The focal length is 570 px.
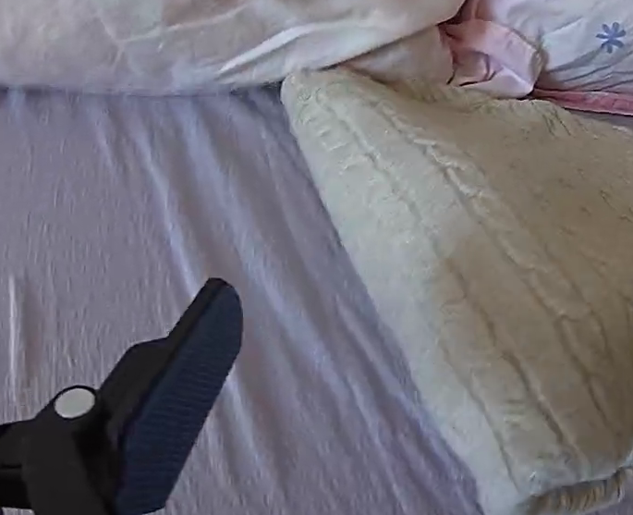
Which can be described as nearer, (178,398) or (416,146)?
(178,398)

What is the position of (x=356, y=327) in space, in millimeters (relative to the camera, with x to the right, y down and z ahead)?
(15, 28, 229)

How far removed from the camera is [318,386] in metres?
0.206

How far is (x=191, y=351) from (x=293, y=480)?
0.103m

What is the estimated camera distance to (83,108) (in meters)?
0.275

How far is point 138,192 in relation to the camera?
249 mm

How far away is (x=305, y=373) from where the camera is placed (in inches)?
8.22

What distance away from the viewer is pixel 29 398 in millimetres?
178

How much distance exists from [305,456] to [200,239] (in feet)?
0.331

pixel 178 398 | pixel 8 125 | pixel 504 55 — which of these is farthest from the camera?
pixel 504 55

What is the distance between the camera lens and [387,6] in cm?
30.0

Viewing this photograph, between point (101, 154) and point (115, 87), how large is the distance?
41mm

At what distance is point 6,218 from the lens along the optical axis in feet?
0.728

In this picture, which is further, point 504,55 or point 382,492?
point 504,55

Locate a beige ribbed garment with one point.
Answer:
[558,273]

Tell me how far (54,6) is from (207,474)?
216mm

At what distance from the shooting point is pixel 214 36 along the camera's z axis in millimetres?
278

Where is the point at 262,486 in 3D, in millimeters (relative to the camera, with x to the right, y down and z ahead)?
(-21, 76, 178)
